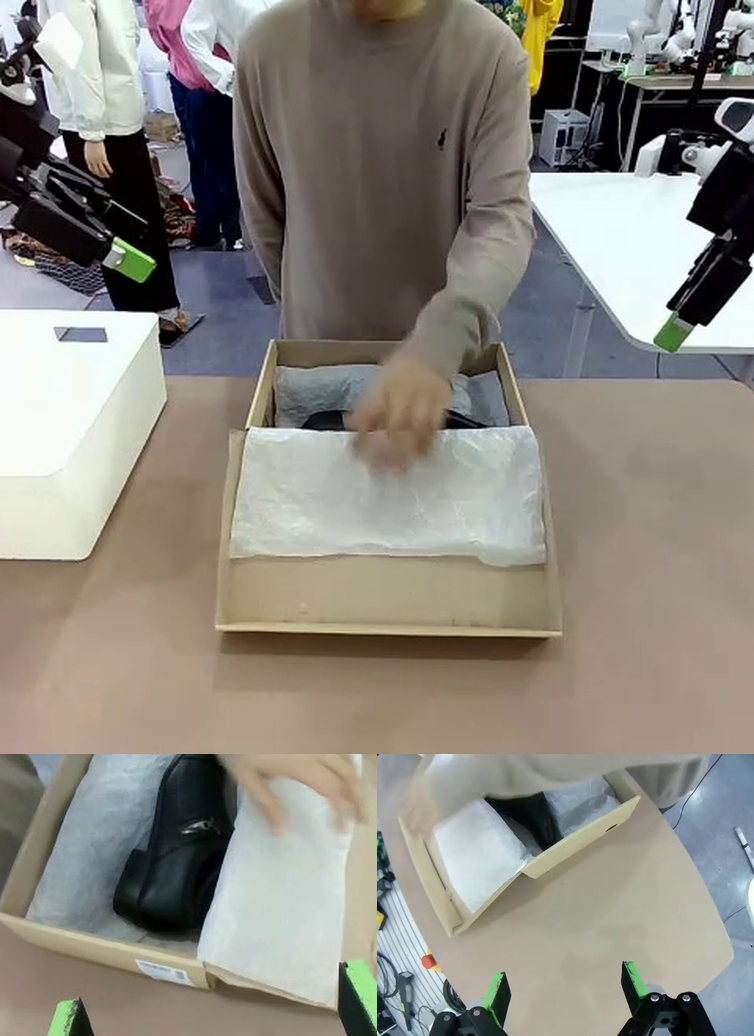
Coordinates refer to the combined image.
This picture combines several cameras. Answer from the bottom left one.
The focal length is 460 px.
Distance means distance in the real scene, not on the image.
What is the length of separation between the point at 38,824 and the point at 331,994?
0.363 meters

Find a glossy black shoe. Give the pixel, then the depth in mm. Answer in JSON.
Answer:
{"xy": [176, 850], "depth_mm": 477}

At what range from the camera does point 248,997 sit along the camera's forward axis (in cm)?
50.1

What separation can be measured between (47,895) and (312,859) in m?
0.286

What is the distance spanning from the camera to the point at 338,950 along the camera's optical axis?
466mm

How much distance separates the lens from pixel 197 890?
19.11 inches

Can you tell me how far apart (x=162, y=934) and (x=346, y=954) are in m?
0.210

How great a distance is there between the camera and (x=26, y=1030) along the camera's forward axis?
51.1 cm

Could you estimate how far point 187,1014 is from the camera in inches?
19.74

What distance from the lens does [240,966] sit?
15.80 inches

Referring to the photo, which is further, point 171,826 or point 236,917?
point 171,826

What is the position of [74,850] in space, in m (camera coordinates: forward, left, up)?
(0.499, 0.126, 0.049)

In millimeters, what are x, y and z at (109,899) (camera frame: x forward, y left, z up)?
(518, 90, -6)

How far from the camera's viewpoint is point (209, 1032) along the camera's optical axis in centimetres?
49.2

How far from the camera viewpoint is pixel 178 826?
1.587ft

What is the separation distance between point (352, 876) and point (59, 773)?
0.363m

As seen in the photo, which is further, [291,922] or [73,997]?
[73,997]

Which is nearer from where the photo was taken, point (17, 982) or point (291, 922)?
point (291, 922)
